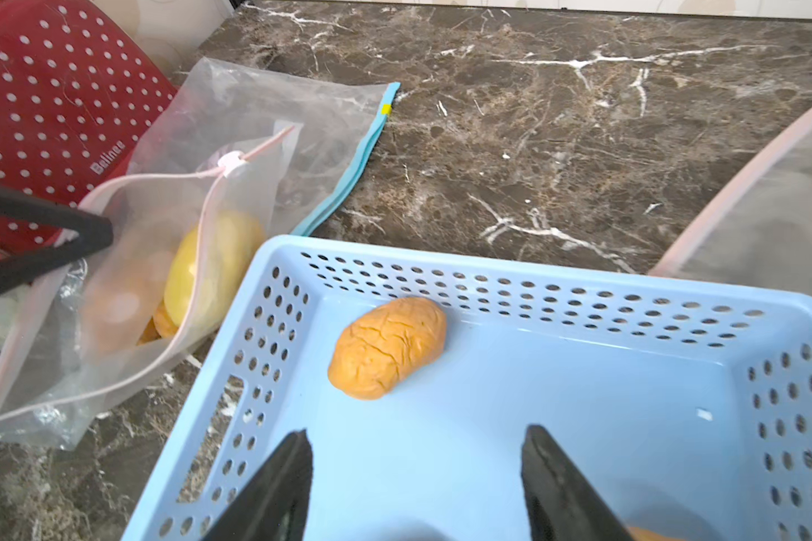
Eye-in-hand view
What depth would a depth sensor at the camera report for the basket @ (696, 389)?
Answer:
24.3 cm
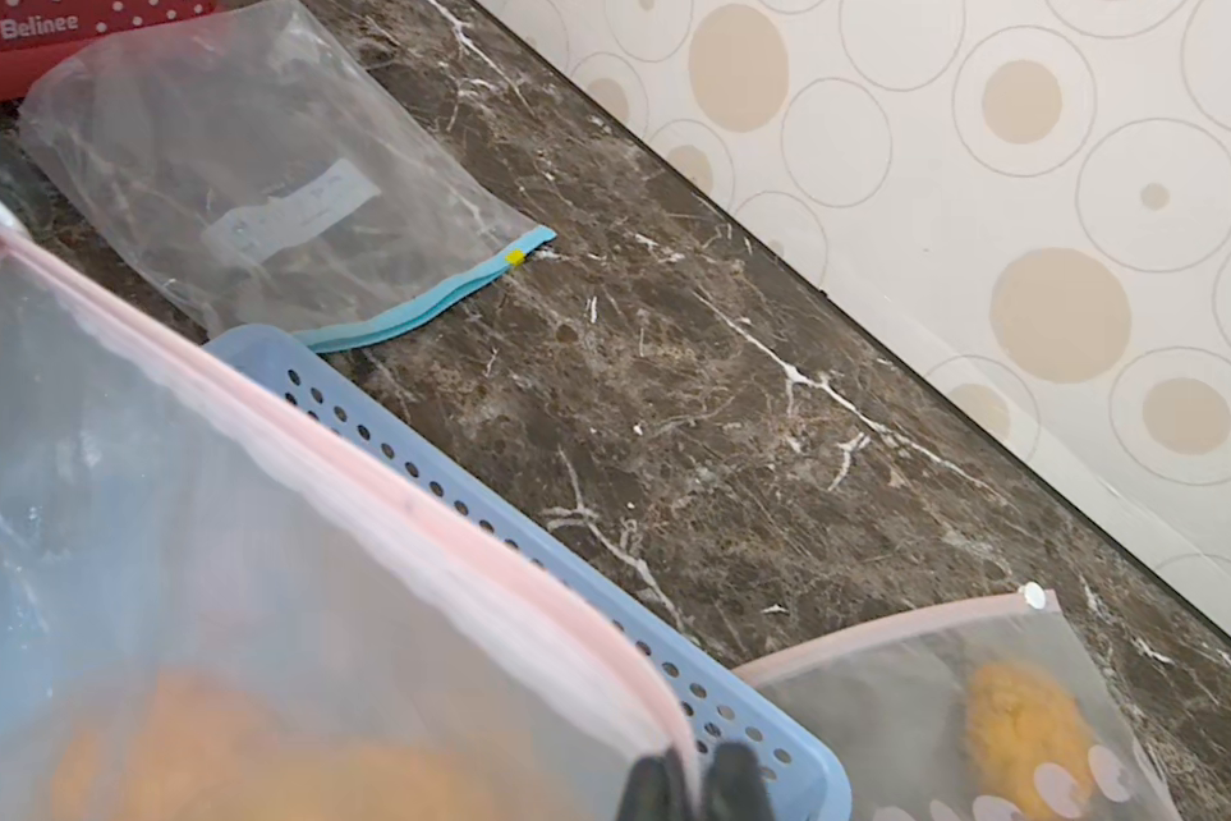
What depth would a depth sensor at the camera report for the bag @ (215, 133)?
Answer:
57.6 cm
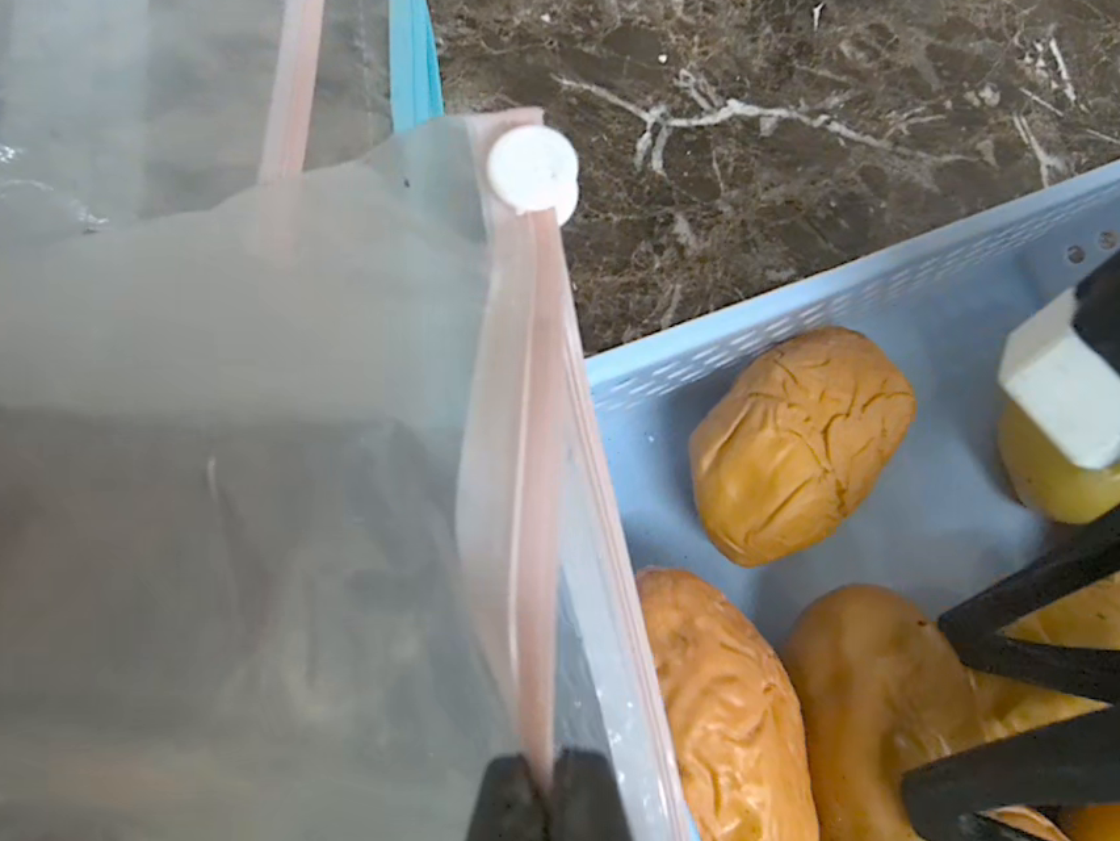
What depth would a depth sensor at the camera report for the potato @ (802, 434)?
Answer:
27.7 cm
